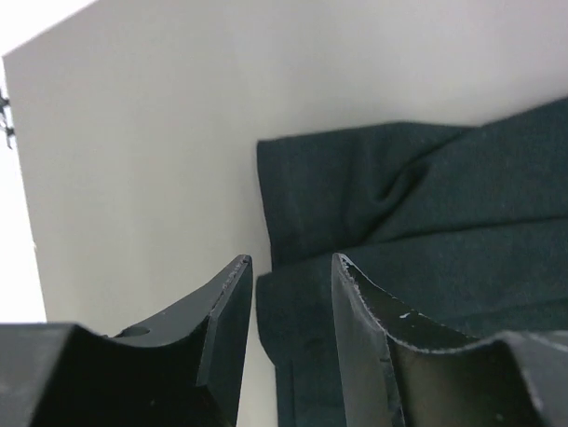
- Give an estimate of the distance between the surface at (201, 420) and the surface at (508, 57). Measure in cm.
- 22.3 cm
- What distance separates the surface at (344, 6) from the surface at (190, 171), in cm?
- 14.5 cm
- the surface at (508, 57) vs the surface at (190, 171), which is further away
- the surface at (190, 171)
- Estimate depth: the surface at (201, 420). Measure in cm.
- 7.3 cm
